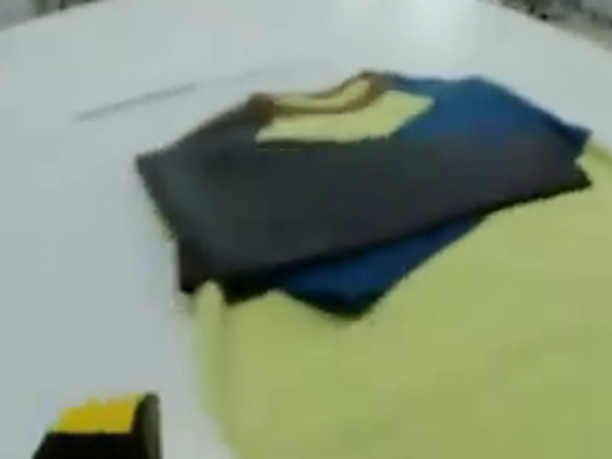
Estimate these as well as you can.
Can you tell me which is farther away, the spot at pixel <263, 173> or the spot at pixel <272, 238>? Between the spot at pixel <263, 173> and the spot at pixel <272, 238>, the object deeper in the scene is the spot at pixel <263, 173>.
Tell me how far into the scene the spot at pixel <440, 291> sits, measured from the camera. The depth of the spot at pixel <440, 291> is 22.6 cm.
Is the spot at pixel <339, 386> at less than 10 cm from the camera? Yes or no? No
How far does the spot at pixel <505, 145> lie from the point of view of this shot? As far as I can tell, the spot at pixel <505, 145> is 32.7 cm from the camera.
